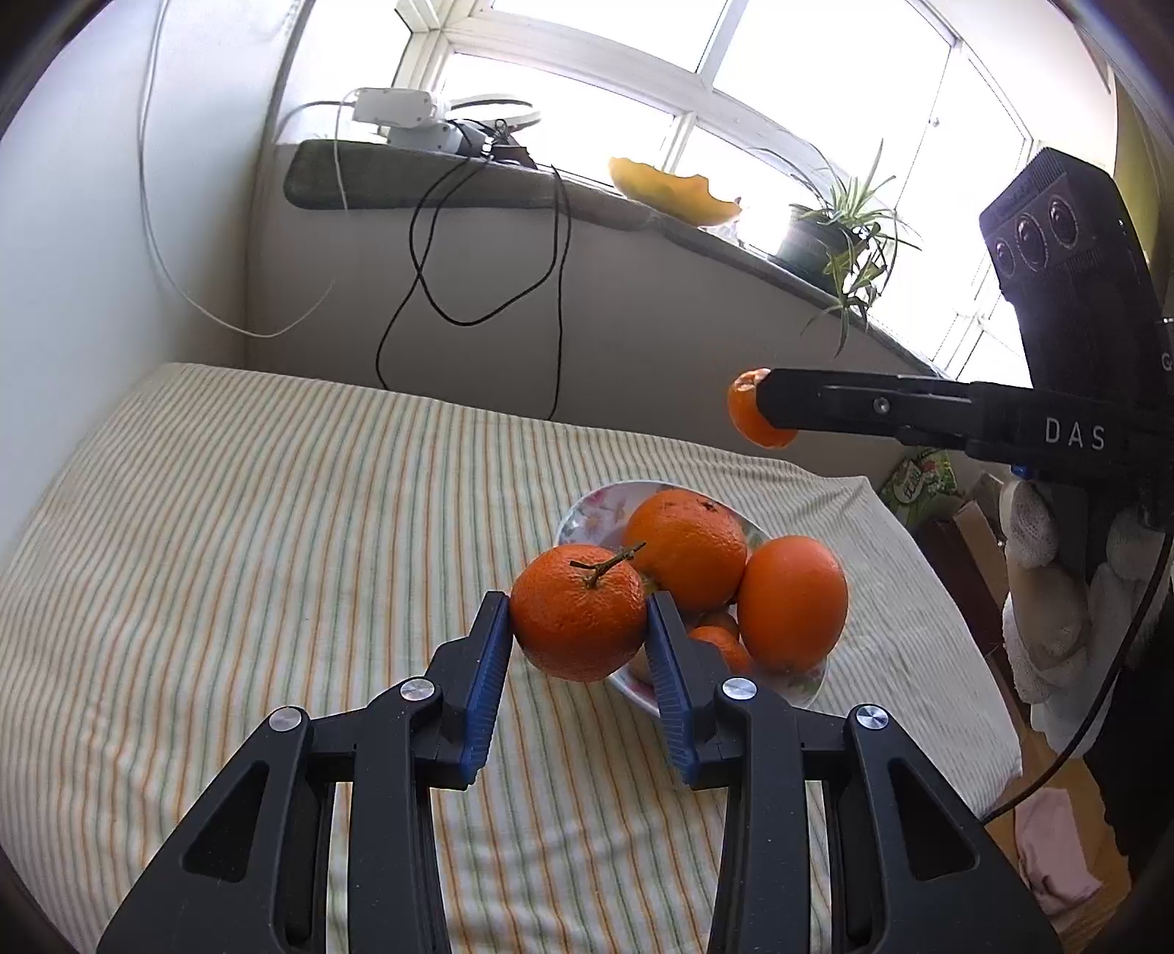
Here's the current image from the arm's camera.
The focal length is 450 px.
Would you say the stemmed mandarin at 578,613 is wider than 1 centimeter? yes
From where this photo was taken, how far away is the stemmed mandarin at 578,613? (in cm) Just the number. 10.4
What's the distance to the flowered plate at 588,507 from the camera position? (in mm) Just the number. 265
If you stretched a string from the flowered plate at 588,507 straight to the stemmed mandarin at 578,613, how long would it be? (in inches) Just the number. 6.4
